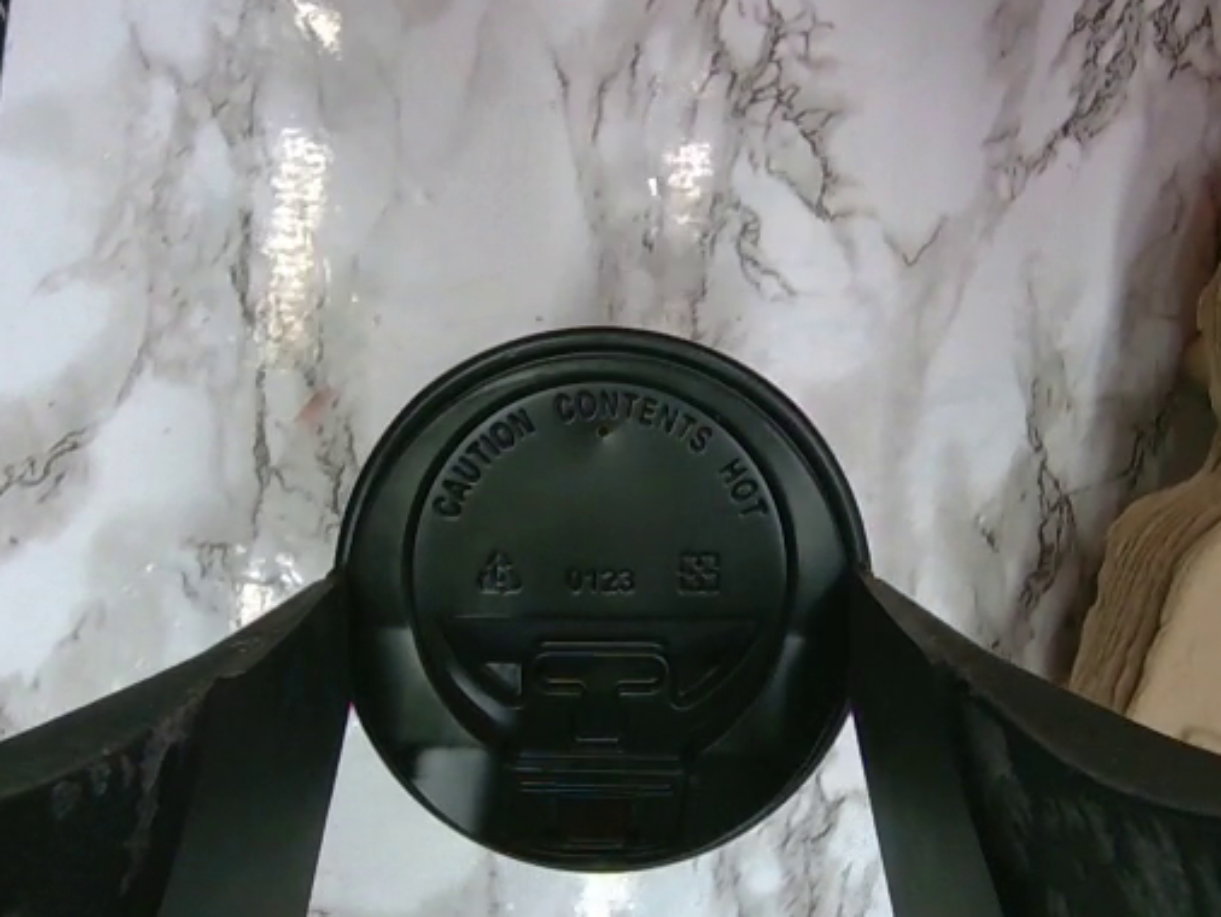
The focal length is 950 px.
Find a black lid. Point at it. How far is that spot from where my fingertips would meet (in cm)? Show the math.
Where the fingertips would meet: pixel (599, 606), depth ≈ 14.9 cm
Black lid: pixel (602, 546), depth ≈ 14.7 cm
Ahead = object depth - fingertip depth = 14.7 - 14.9 = -0.2 cm
Right of the fingertips ≈ 0.0 cm
Down from the fingertips ≈ -0.9 cm
Distance = sqrt(ahead^2 + right^2 + down^2) = sqrt((-0.2)^2 + 0.0^2 + (-0.9)^2) = 0.9 cm
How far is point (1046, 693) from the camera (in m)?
0.096
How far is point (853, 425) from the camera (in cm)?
27.3
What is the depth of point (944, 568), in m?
0.278
